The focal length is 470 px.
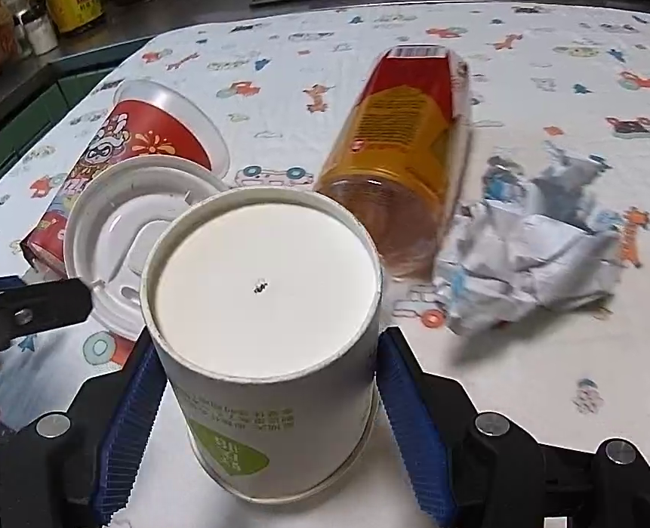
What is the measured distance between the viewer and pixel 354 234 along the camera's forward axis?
10.7 cm

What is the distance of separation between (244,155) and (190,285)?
0.250 meters

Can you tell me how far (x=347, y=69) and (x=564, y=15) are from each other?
0.302m

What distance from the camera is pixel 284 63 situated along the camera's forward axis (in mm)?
451

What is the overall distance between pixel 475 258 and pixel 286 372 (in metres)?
0.094

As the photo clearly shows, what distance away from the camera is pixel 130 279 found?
0.221m

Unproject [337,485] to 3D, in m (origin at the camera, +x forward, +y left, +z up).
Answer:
(0.166, -0.007, -0.085)

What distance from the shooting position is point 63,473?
0.207ft

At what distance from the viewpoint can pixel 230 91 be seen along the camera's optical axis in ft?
1.382

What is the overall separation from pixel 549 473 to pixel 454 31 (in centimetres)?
48.4

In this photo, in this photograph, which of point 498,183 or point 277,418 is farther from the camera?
point 498,183

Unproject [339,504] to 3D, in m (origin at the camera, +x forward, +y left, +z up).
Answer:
(0.160, -0.008, -0.092)

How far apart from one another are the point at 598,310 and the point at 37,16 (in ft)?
3.625

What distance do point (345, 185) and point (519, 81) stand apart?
25.1cm

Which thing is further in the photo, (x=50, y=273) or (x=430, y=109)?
(x=50, y=273)

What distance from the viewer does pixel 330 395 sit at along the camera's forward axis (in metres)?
0.097

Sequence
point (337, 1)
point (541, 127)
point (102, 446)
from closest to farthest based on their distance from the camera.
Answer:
point (102, 446) < point (541, 127) < point (337, 1)

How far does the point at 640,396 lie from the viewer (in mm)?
162

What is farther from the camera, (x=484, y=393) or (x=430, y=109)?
(x=430, y=109)

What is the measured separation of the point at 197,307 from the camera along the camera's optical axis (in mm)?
97

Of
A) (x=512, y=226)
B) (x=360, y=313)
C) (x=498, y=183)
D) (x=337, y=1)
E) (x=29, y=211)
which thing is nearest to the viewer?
(x=360, y=313)

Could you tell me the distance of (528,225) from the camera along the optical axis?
0.173 m

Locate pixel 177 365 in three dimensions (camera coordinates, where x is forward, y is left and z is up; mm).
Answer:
(88, 29, -21)
